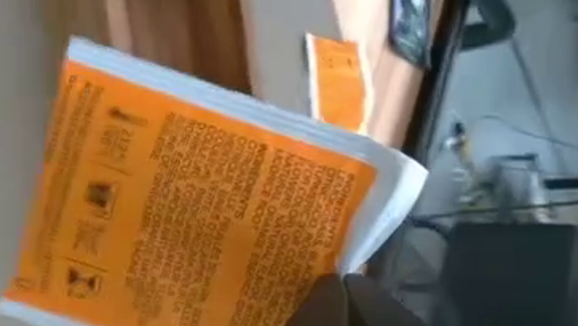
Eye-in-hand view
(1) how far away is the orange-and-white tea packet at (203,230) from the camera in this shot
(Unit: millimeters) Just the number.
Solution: 106
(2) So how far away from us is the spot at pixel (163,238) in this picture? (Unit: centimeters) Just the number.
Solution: 10.7
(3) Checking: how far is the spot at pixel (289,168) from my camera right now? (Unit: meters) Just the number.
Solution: 0.105
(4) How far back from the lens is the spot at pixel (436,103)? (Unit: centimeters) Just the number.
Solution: 47.5
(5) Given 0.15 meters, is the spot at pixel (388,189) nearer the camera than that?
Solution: Yes.
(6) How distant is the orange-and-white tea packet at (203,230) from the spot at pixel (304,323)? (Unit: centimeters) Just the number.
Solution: 3.6
